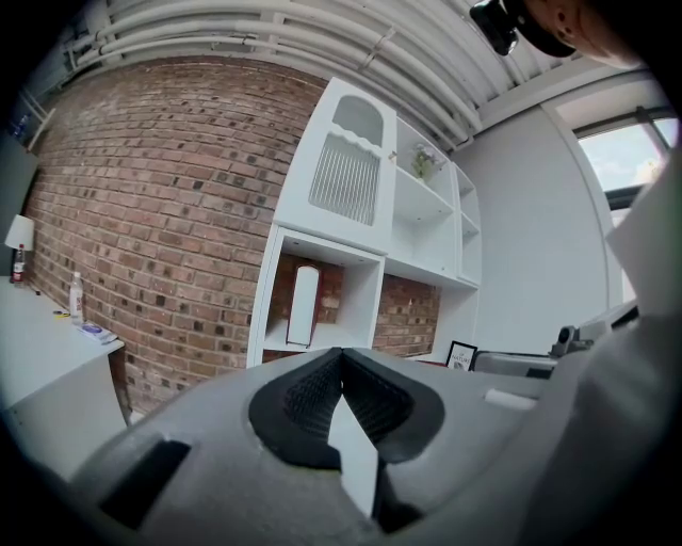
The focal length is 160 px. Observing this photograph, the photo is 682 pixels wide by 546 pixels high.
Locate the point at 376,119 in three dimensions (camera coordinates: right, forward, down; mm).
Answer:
(130, 462, -546)

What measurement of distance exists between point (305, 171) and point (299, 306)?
308 mm

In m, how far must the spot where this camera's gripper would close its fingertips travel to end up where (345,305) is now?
0.459

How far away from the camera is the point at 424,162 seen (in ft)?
2.041

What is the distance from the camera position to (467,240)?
31.45 inches

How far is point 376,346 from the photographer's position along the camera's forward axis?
2.553 feet

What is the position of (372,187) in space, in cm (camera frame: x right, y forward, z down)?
(8.8, 42.6, -23.0)

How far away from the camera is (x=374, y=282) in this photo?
434 millimetres

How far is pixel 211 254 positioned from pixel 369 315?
0.593 metres

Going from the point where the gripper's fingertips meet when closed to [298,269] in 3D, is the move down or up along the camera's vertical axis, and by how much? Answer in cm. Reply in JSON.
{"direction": "up", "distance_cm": 5.1}

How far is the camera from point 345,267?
0.626m

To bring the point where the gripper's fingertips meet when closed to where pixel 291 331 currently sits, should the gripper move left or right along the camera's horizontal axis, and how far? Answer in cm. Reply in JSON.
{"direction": "left", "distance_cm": 11.3}

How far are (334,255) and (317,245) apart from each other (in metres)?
0.094

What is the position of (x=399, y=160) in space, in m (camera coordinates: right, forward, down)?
(0.295, 0.711, -0.552)

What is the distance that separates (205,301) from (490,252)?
4.409ft

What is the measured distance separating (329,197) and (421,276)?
1.756ft

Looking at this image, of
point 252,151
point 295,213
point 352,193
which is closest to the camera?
point 295,213

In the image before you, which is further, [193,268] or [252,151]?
[252,151]

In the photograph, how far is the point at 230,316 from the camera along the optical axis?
52.3 cm

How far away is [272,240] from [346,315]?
351 mm

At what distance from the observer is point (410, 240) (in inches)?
32.30

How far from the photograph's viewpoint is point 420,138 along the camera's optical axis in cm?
59.7

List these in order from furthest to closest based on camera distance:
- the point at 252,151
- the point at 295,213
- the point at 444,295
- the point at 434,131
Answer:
the point at 434,131 > the point at 444,295 > the point at 252,151 > the point at 295,213

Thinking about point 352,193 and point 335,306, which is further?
point 335,306

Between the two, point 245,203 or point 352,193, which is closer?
point 352,193

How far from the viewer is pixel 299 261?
64.1cm

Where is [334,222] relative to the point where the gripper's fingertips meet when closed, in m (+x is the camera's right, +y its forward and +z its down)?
(-0.025, 0.255, -0.160)
